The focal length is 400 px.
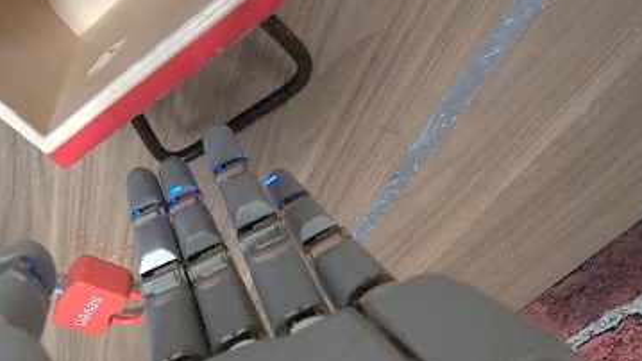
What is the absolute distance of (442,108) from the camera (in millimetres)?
313

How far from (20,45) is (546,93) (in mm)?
329

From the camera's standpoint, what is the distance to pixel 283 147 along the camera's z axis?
0.991 ft

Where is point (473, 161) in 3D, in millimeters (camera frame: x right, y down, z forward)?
(116, -11, 351)

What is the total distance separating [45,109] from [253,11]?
96 mm

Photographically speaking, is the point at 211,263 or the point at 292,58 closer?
the point at 211,263

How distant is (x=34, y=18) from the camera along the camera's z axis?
18.6cm

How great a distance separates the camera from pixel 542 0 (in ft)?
0.930

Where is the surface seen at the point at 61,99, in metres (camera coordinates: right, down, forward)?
(-0.117, -0.034, 0.169)

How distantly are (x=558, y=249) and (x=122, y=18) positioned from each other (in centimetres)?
44.3

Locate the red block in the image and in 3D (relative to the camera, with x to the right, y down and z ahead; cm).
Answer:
(95, 301), at (-18.7, 9.1, 29.6)

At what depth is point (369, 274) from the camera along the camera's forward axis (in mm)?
109

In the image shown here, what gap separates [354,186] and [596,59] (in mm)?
172

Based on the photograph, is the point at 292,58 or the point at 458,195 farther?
the point at 458,195

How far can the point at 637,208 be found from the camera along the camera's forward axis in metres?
0.433

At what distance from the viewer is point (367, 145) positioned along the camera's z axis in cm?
31.8

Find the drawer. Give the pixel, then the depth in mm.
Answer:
(99, 8), 210 mm

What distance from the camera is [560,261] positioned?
1.528 ft

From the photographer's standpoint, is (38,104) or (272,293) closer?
(272,293)
